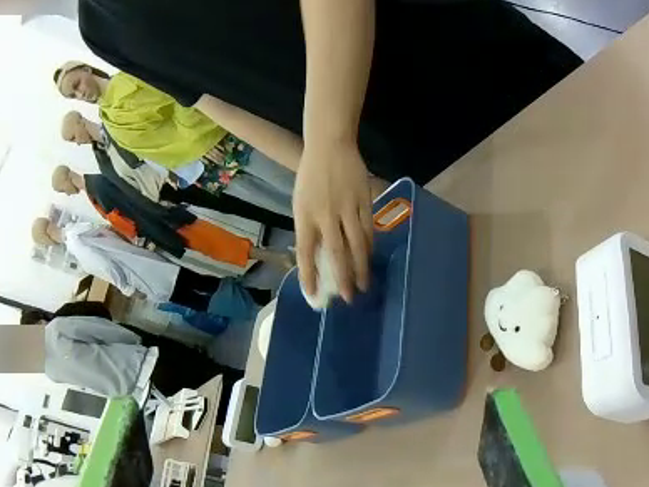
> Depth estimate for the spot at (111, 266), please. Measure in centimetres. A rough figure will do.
roughly 361 centimetres
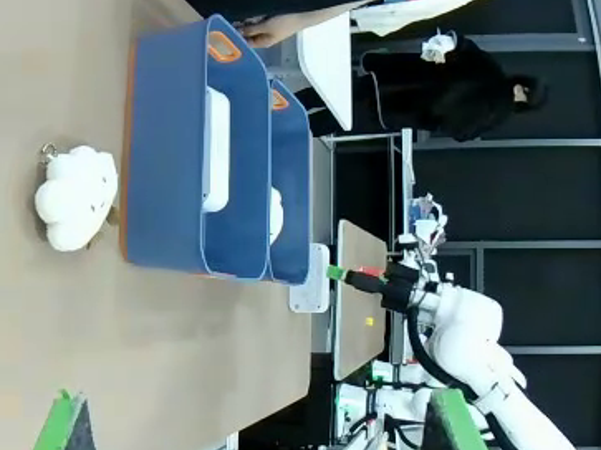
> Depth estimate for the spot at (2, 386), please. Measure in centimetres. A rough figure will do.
roughly 41 centimetres
